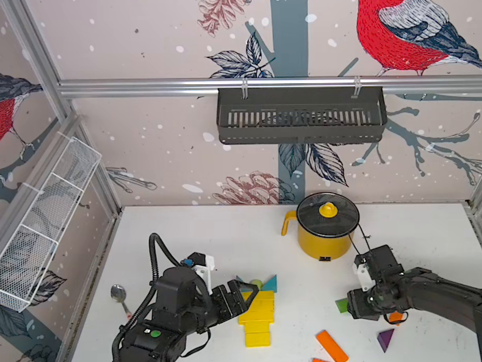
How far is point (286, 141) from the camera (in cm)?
110.0
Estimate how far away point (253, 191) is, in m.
1.23
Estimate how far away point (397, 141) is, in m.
1.09
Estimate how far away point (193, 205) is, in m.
1.26
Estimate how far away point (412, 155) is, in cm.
114.4
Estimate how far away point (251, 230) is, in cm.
112.7
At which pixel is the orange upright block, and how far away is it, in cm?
(339, 356), 90.3 cm
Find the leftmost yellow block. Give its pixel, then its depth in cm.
(253, 340), 93.6 cm
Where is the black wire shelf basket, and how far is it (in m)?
(274, 122), 1.069 m
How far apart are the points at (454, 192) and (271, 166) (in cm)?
60.4
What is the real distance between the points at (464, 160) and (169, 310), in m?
0.98
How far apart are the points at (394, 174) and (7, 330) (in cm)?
109.5
